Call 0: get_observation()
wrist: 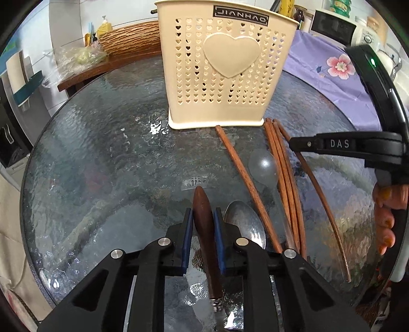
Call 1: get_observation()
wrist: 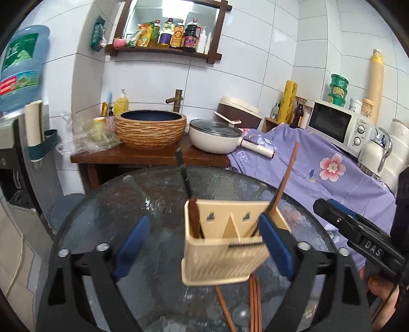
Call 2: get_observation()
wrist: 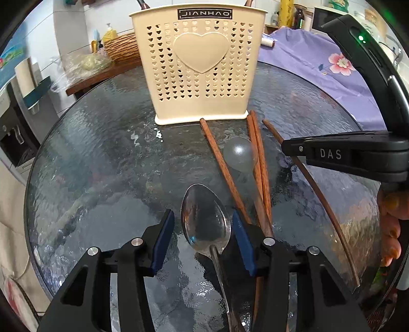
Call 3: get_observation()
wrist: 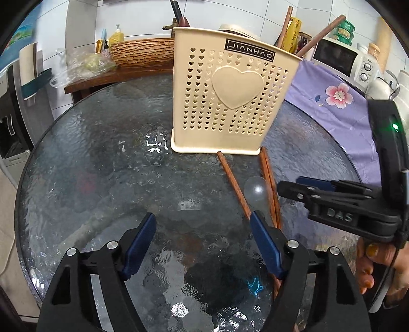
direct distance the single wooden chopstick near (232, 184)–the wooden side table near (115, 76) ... 65 centimeters
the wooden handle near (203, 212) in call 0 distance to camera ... 11 centimeters
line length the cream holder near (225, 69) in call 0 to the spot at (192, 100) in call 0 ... 5 centimeters
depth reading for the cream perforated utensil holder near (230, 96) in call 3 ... 15 centimeters
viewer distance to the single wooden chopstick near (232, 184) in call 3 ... 18 centimeters
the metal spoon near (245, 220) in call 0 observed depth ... 11 centimeters
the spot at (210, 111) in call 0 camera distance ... 18 centimeters
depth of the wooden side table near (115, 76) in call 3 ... 48 centimeters
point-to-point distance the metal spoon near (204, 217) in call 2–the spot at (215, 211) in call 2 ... 1 centimeter
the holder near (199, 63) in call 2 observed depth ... 14 centimeters
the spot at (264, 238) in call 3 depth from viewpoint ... 8 centimeters
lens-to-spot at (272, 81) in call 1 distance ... 104 centimeters
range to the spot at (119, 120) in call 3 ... 25 centimeters
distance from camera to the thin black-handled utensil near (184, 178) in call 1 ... 19 centimeters
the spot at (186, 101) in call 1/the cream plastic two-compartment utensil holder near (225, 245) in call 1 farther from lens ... the spot at (186, 101) in call 1
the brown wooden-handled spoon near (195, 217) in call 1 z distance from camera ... 19 centimeters
